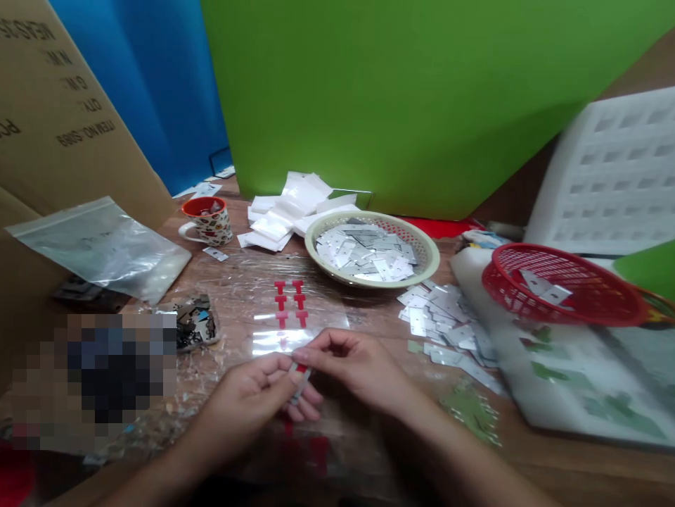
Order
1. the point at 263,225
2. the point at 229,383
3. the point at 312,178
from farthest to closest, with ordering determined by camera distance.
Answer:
1. the point at 312,178
2. the point at 263,225
3. the point at 229,383

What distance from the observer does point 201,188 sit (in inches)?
23.43

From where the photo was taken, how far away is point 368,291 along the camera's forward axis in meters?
0.44

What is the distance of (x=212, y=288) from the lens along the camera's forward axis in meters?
0.37

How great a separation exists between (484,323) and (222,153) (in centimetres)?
85.3

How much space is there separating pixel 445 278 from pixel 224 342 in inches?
17.41

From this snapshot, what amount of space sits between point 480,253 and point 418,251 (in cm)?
12.5

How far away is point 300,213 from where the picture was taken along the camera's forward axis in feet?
1.65

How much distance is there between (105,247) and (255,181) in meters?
0.36

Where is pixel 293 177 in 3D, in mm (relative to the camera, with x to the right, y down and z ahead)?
(-103, -236, 505)

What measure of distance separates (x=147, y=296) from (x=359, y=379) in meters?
0.36

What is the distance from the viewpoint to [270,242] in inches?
18.03

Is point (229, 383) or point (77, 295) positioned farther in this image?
point (77, 295)

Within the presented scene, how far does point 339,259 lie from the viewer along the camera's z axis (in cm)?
41.0

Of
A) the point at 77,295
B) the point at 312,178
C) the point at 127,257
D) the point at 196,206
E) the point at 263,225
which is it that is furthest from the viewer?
the point at 312,178

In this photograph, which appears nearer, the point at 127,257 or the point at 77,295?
the point at 77,295

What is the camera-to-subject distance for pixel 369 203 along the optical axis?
59.2 cm

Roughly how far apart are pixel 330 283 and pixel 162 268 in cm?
32.0

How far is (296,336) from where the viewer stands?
346 millimetres

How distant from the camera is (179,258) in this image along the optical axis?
0.38 m

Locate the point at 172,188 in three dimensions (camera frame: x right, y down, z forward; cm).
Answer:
(-45.4, -24.2, 53.5)

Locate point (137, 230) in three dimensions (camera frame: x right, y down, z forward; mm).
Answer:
(-365, -56, 342)
